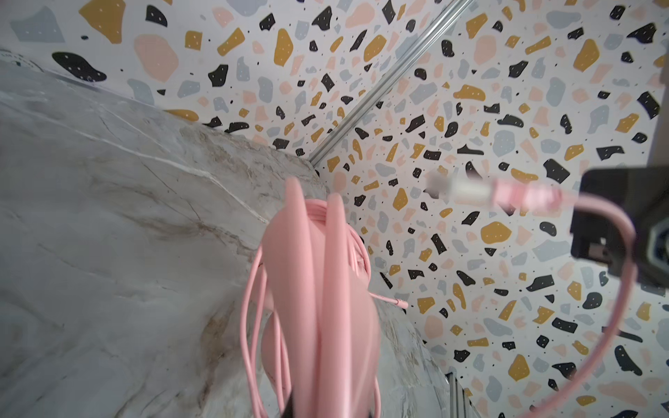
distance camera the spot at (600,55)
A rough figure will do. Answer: approx. 524 millimetres
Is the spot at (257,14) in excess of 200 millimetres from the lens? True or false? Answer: true
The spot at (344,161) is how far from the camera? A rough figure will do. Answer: approx. 776 millimetres
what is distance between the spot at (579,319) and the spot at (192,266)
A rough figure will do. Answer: approx. 813 millimetres
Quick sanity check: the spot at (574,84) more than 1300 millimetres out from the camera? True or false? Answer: false
